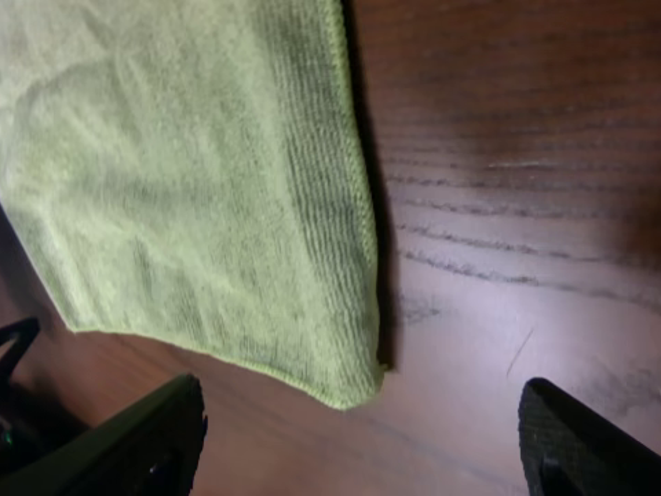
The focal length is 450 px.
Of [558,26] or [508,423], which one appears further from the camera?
[508,423]

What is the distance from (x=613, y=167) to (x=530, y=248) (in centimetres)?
2.9

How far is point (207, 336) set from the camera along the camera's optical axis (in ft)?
0.753

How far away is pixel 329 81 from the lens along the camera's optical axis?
5.23 inches

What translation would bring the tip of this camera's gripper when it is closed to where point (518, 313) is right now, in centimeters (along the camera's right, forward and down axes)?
(4.8, 3.1, -1.6)

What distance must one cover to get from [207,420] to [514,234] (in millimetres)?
216

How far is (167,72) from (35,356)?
14.30 inches

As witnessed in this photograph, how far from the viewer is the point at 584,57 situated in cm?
9.5

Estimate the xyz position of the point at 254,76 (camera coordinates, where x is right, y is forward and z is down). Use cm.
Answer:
(-2.5, 15.1, -5.7)

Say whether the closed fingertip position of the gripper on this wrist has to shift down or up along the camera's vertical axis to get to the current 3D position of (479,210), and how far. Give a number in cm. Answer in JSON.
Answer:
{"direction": "up", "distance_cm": 4.5}

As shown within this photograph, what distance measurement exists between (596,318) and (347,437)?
11.9 centimetres

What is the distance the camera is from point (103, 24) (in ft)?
0.632

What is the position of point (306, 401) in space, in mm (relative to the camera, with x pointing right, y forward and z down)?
(-10, 201, 69)

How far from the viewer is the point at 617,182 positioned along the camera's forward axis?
0.326 ft

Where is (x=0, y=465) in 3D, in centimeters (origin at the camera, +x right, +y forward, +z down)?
(-31.7, 44.9, 20.9)

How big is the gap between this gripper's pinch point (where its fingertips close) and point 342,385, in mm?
64

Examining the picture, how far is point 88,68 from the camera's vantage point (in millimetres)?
211

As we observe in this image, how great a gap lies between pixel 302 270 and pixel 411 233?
1.67 inches

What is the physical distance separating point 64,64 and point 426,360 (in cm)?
21.6

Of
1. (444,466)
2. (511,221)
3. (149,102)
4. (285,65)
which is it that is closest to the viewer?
(511,221)

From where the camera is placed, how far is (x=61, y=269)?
305 mm

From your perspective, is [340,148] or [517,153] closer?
[517,153]

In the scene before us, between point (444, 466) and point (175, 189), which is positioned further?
point (175, 189)

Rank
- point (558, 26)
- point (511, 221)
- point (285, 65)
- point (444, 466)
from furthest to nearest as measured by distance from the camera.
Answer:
point (444, 466)
point (285, 65)
point (511, 221)
point (558, 26)

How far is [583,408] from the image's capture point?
0.075m

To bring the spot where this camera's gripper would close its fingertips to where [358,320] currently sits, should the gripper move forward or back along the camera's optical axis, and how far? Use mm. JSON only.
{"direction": "forward", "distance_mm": 55}

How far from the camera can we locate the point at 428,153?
0.411 feet
